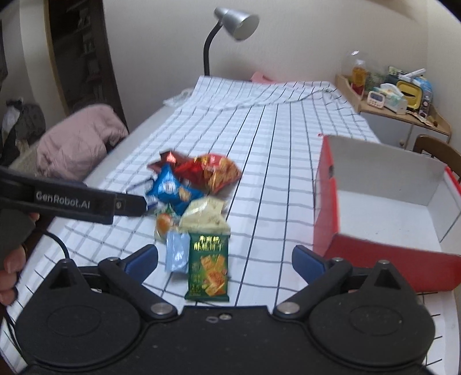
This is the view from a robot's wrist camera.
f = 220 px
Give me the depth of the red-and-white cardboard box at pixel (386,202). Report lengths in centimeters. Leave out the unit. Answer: 33.9
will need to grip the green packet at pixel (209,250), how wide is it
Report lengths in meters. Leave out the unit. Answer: 0.048
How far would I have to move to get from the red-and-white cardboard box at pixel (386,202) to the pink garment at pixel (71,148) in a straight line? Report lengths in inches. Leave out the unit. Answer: 47.3
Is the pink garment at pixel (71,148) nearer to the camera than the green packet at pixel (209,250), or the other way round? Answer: green packet
